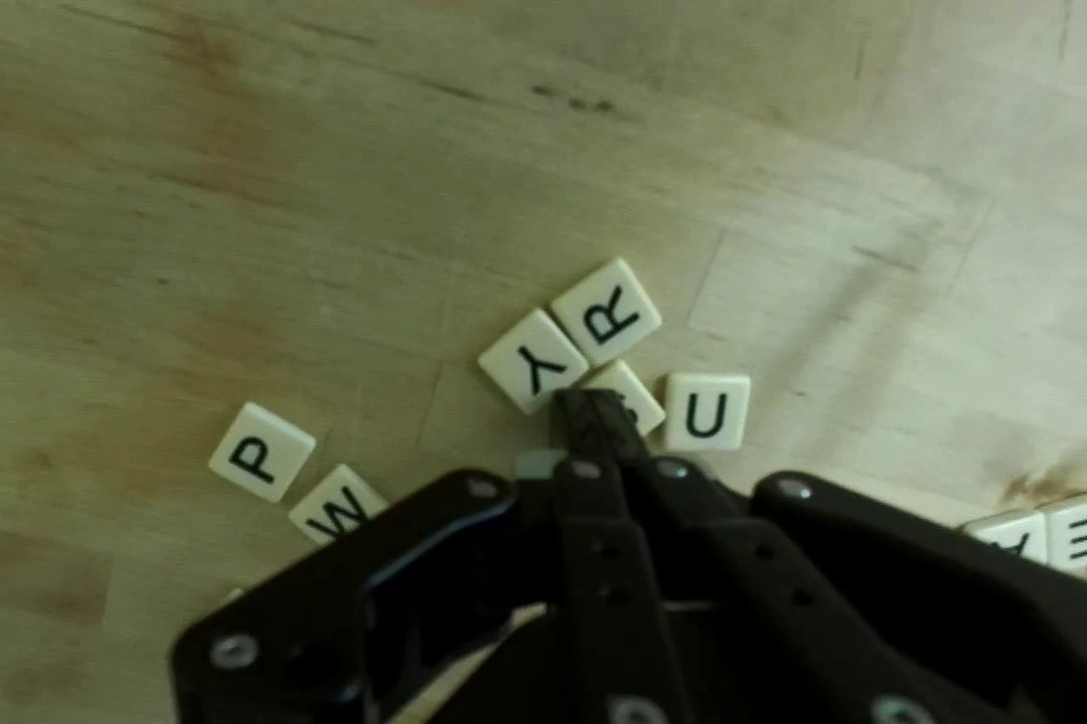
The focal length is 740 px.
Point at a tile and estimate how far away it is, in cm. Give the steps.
Pixel: (629, 392)
Endpoints: (599, 370), (663, 421)
Size in pixels = sqrt((663 - 599)^2 + (421 - 370)^2) = 82 px
Actual size: about 2.0 cm
Distance = focal length * actual size / size in pixels = 740 * 2.0 / 82 = 18.0 cm
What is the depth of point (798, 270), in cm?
16.7
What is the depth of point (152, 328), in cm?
16.4
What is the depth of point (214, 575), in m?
0.184
